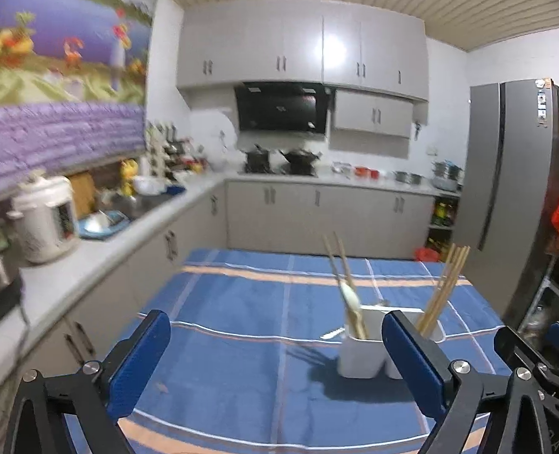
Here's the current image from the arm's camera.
Input: From where this photo was taken, how far away is the spot at column 240, row 207 in millimeters?
Output: 2326 mm.
Input: From where this photo was taken, how far away is the spot at column 196, row 405 in millimeters?
Output: 279 mm.
Input: From where this photo was taken, how far away is the spot at column 315, row 232 in millimeters?
Output: 2368 mm.
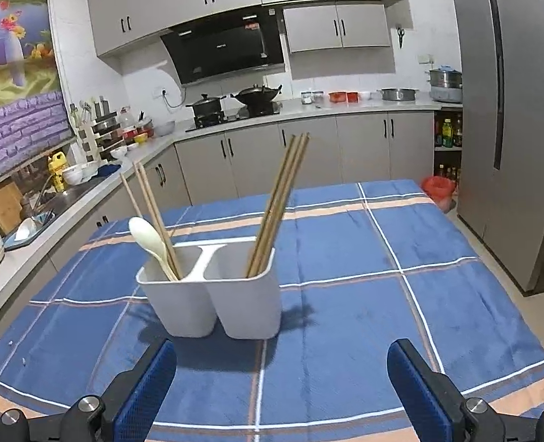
Input: From where this photo was taken, how far away is the spot at column 454, row 194 in millimeters?
Output: 2113 mm.
Input: From where this photo was taken, how far away is the spot at column 329, row 91 in millimeters?
Output: 2504 mm.
Input: From where this photo was taken, how far away is the spot at column 422, row 188 in millimeters?
Output: 2115 mm.
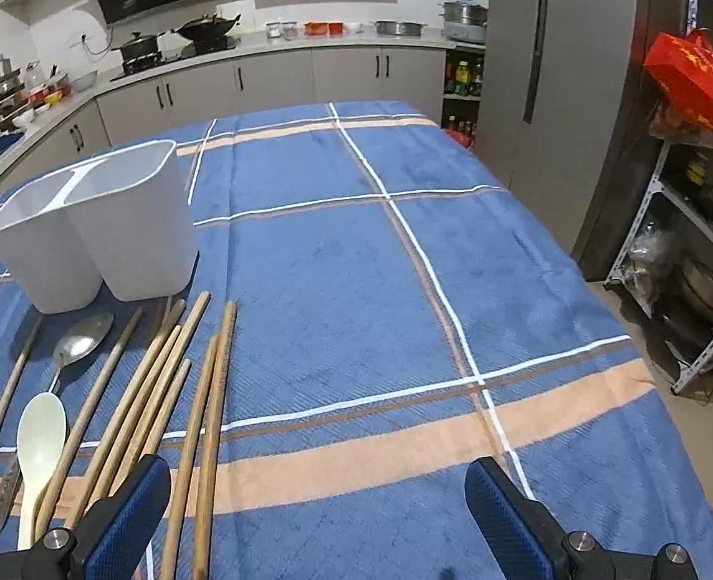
Input: From where this photo was taken, how far away is the spot at column 225, row 95 in millimeters?
Output: 1836 mm.
Input: From where this photo was taken, how far away is the spot at column 4, row 410 in millimeters?
Output: 172 mm.
Input: From where this photo was taken, how far away is the spot at column 222, row 461 in millimeters?
Output: 167 mm.
